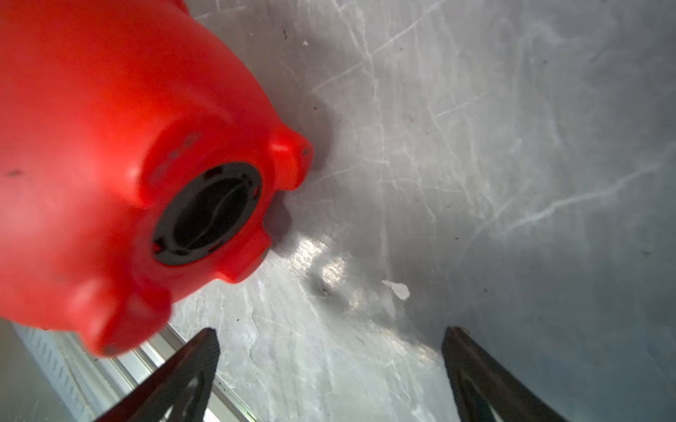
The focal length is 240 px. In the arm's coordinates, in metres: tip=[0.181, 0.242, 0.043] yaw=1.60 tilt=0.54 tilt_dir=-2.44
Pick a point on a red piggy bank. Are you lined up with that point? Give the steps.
Red piggy bank: at (151, 151)
Where the gripper would land: (353, 306)
Error right in the picture ≈ -0.029 m
Error up in the picture ≈ 0.064 m
Picture right, in the arm's axes = (cos(yaw), sin(yaw)) = (cos(1.60), sin(1.60)) = (-0.029, 1.000)
Picture up, in the arm's axes = (-sin(yaw), cos(yaw)) = (-1.000, -0.029)
Move = error right * picture right + error up * picture up = -0.029 * (-0.029, 1.000) + 0.064 * (-1.000, -0.029) = (-0.063, -0.031) m
New position = tip + move = (0.181, 0.242) + (-0.063, -0.031) = (0.118, 0.211) m
Length of the move = sqrt((-0.063)^2 + (-0.031)^2) = 0.070 m
Lined up (within 0.02 m)? 0.070 >= 0.02, so no
